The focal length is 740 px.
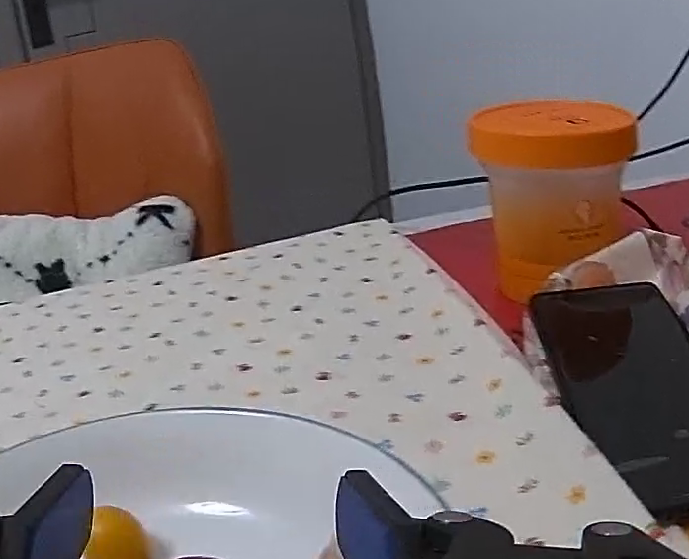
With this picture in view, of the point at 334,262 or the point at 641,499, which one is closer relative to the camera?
the point at 641,499

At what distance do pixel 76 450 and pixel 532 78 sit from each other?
1085 millimetres

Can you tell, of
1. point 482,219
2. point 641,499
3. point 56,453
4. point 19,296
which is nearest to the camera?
point 641,499

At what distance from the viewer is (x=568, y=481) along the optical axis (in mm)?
262

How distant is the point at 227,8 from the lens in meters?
1.649

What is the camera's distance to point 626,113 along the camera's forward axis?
0.407 m

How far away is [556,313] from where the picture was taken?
37.1 cm

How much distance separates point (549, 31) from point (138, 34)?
0.957m

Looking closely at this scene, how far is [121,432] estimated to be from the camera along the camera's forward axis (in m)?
0.278

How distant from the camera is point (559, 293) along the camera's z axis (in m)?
0.384

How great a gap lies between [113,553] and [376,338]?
0.211m

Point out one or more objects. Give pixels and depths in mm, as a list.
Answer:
- black phone (649, 394): 302 mm
- orange-lidded cup (551, 192): 395 mm
- white plate (190, 443): 274 mm

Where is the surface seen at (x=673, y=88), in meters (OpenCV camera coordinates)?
(0.435, -0.245, 0.873)

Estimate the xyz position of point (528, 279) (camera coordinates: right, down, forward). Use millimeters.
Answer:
(108, 0, 424)

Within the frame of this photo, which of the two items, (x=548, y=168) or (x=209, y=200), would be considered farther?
(x=209, y=200)

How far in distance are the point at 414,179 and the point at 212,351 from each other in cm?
138.5

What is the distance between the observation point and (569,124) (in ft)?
1.283

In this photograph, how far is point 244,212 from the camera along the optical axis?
6.007 feet
